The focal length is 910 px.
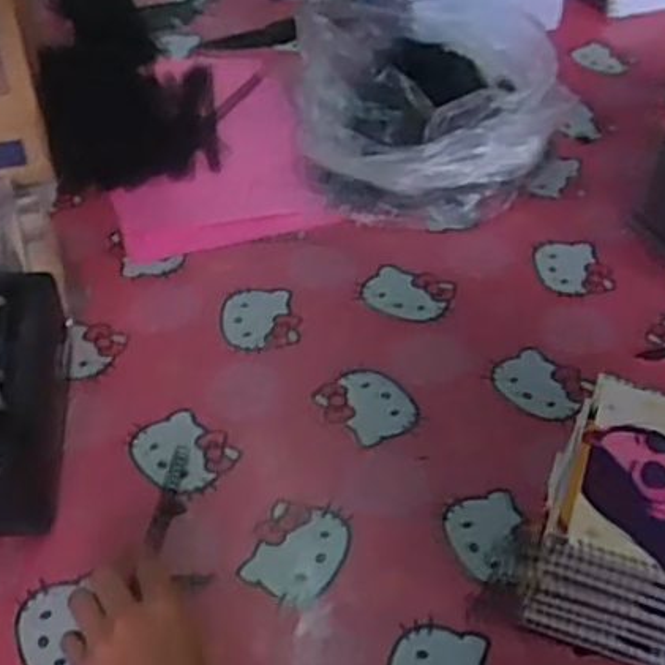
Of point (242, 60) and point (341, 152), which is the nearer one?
point (341, 152)

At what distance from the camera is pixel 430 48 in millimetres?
1071

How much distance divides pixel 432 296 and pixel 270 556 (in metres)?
0.34

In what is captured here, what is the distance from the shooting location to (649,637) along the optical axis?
1.953 ft

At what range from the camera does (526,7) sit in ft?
3.83

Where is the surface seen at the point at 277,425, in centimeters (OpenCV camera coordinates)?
(-4.8, 8.0, 77.6)

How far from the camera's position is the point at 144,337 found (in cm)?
84.4

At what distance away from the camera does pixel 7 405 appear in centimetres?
69.3

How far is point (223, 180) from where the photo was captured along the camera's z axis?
3.299ft

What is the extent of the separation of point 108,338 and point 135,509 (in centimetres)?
18.6

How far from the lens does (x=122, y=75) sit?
1133mm

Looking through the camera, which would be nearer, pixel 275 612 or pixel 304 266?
pixel 275 612

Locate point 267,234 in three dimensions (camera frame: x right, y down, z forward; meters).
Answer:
(-0.070, -0.104, 0.961)

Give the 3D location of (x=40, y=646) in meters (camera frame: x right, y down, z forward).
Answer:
(-0.204, 0.219, 0.622)

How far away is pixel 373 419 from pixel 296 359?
0.323 feet

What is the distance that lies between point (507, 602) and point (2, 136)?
673 mm

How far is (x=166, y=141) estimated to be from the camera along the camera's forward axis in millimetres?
1027

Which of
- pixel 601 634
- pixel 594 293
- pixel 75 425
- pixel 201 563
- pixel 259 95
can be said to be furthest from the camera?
pixel 259 95

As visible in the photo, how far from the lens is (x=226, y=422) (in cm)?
77.4

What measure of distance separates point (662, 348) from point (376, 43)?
0.48m

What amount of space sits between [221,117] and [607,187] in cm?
46.8

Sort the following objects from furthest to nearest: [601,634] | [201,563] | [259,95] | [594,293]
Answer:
[259,95], [594,293], [201,563], [601,634]

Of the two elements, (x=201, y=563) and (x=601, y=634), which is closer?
(x=601, y=634)
